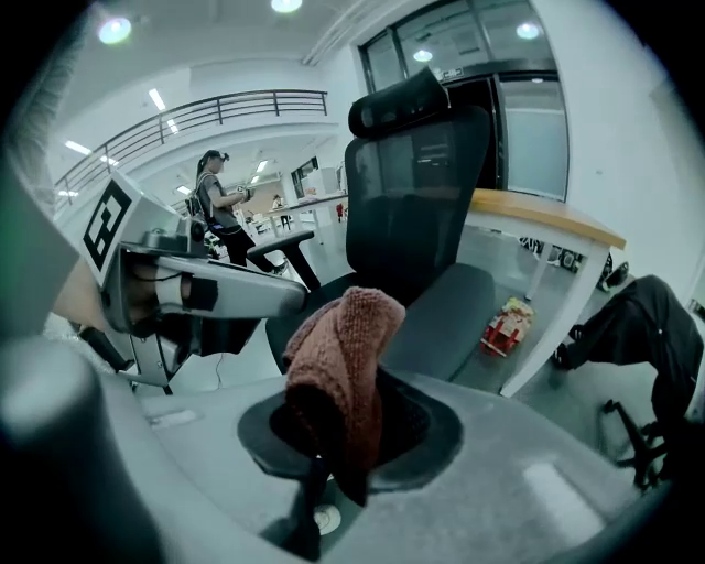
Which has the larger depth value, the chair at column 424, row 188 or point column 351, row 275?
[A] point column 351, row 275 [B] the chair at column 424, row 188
A
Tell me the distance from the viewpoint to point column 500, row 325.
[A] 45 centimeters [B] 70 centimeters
B
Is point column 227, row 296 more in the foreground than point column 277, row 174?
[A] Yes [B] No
A
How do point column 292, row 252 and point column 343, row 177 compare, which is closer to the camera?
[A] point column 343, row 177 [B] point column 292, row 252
B
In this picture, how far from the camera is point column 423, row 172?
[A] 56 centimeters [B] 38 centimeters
B
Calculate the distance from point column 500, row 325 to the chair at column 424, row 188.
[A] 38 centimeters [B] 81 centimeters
B
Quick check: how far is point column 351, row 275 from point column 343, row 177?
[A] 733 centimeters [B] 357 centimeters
B
